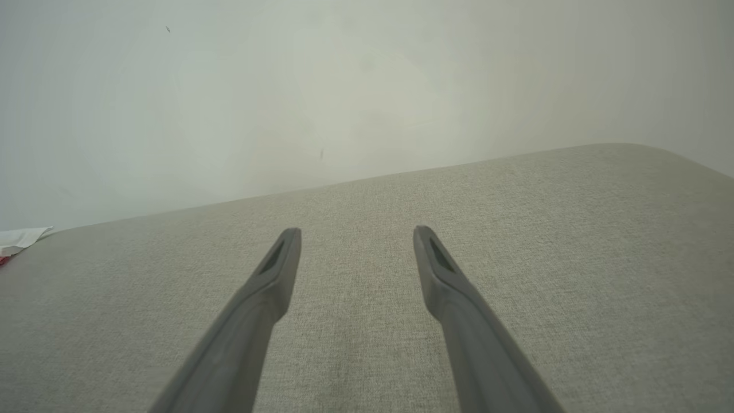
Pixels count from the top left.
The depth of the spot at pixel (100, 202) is 23.7 inches.
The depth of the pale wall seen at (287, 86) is 18.4 inches.
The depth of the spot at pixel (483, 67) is 17.3 inches.
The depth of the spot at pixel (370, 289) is 7.8 inches.
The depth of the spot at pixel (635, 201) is 9.1 inches.
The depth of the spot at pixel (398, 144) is 20.1 inches.
